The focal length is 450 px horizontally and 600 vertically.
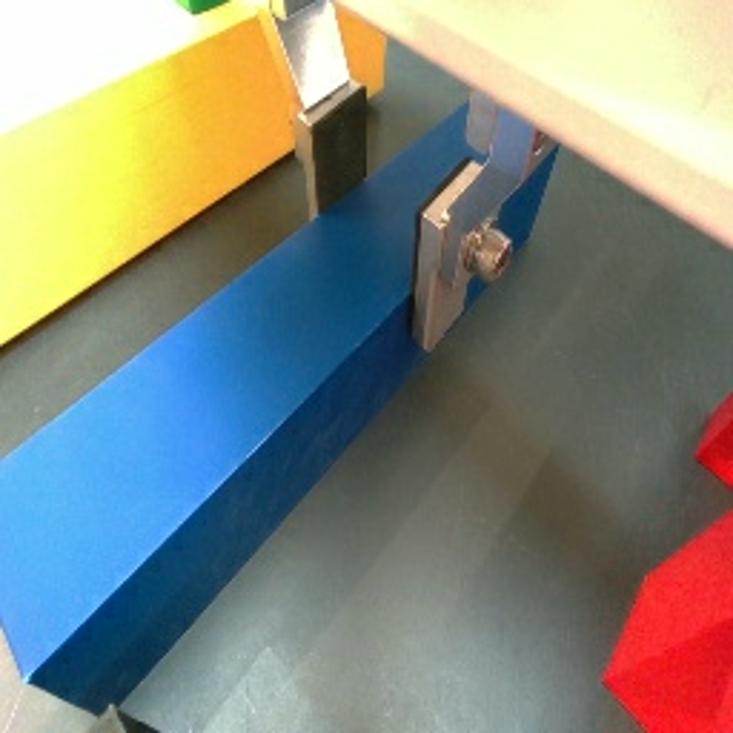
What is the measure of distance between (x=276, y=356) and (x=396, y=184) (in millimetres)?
66

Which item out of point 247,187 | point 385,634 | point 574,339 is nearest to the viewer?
point 385,634

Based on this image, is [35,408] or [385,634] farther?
[35,408]

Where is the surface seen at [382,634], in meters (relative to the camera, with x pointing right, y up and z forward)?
(0.006, -0.054, 0.119)

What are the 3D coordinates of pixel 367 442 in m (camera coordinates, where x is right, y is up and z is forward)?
(0.003, -0.019, 0.146)

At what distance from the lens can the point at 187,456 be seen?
0.316ft

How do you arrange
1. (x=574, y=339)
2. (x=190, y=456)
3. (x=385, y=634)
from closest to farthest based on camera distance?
(x=190, y=456)
(x=385, y=634)
(x=574, y=339)

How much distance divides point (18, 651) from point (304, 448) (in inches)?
2.51

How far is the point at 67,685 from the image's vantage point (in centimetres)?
8.5

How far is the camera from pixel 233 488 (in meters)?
0.10

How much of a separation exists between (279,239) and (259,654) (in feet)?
0.40

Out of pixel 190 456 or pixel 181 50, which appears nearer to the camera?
pixel 190 456

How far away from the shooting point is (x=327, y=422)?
0.12m

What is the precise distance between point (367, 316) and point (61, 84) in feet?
0.36

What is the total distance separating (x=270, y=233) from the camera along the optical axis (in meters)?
0.19

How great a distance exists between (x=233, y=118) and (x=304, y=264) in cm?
8.3

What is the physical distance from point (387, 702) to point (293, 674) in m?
0.02

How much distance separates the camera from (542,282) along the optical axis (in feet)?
0.61

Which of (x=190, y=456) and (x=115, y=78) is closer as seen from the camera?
(x=190, y=456)

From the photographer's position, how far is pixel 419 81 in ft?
0.85

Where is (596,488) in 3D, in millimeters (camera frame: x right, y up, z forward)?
(77, -30, 143)

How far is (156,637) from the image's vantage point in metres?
0.10

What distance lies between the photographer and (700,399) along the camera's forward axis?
0.534 feet
